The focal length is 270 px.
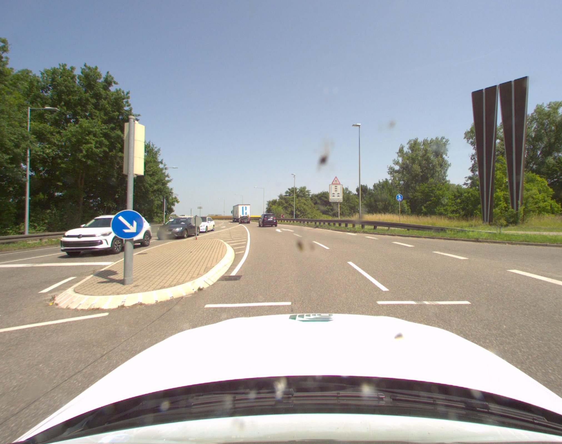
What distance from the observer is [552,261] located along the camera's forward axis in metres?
6.59

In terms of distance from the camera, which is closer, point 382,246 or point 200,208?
point 382,246

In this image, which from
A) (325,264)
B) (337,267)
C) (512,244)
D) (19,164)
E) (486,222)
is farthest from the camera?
(486,222)

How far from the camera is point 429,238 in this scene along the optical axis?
40.7 feet

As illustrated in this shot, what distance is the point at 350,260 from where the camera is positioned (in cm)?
805

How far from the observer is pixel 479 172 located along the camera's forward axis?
2137 centimetres

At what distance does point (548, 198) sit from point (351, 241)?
49758 millimetres

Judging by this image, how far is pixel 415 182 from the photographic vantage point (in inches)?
2857

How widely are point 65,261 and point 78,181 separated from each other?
17150 mm

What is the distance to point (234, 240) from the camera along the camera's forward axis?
15.7 metres

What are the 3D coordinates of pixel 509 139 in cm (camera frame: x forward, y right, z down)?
(1993, 1861, -660)

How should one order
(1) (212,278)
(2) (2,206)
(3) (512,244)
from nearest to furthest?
(1) (212,278) → (3) (512,244) → (2) (2,206)

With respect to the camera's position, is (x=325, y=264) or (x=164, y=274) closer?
(x=164, y=274)

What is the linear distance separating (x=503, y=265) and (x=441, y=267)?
1622mm

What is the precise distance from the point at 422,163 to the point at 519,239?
228ft

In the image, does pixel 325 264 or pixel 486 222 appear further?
pixel 486 222

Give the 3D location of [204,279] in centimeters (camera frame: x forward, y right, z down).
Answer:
(603, -161, 121)

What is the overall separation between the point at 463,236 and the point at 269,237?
34.5 ft

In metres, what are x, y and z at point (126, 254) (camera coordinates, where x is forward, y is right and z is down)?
(11.94, -6.31, 1.30)

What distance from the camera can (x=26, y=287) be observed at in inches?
262

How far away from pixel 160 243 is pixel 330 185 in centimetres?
1496

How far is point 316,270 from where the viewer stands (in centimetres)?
697

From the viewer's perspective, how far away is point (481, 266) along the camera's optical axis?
6373 millimetres
